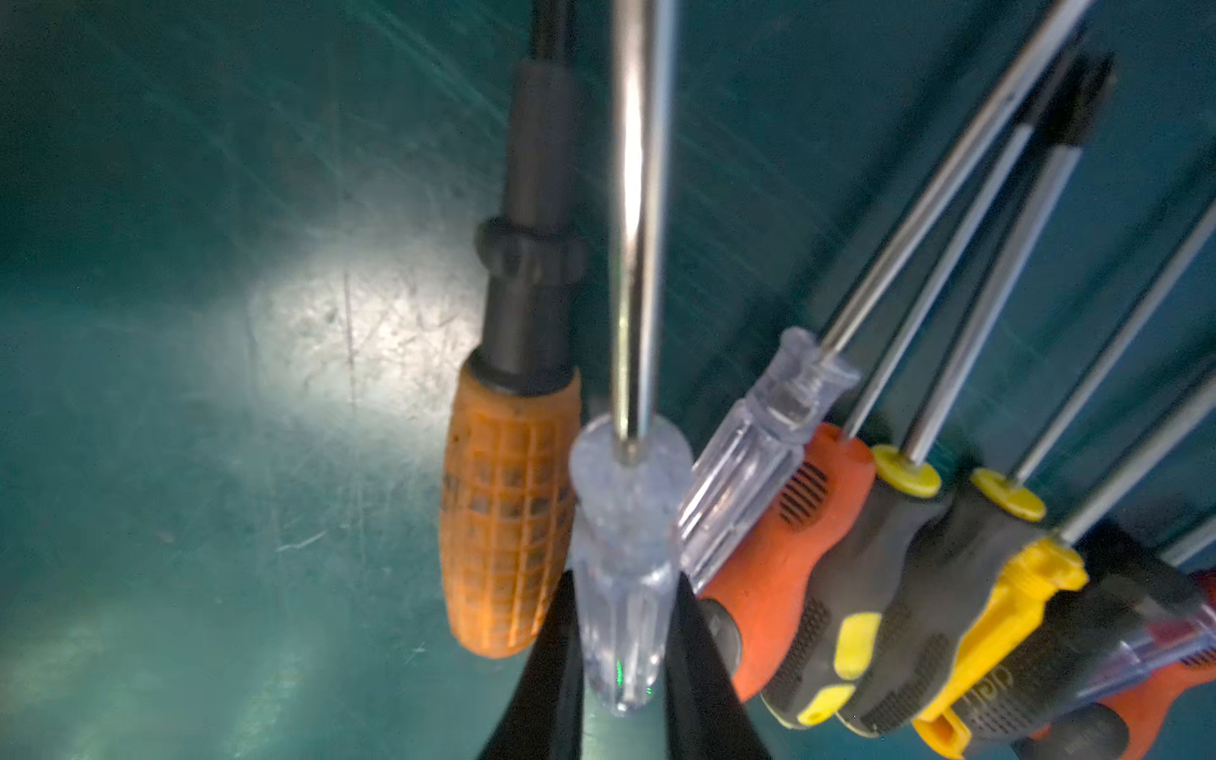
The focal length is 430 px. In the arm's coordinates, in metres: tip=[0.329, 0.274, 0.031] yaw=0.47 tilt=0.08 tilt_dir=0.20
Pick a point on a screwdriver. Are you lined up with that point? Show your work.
Screwdriver: pixel (504, 494)
Where the gripper would land: (628, 615)
Gap right in the picture ≈ -0.022 m
Gap up in the picture ≈ 0.038 m
Picture right, in the arm's axes = (cos(yaw), sin(yaw)) = (cos(0.47), sin(0.47)) = (0.892, 0.453)
Picture up, in the arm's axes = (-sin(yaw), cos(yaw)) = (-0.453, 0.892)
Move = gap right · picture right + gap up · picture up = -0.022 · (0.892, 0.453) + 0.038 · (-0.453, 0.892) = (-0.037, 0.024) m
Target = tip + move = (0.329, 0.274) + (-0.037, 0.024) = (0.292, 0.298) m
Length of the move = √((-0.037)² + 0.024²) = 0.044 m
Lined up (within 0.02 m)? 0.044 ≥ 0.02, so no
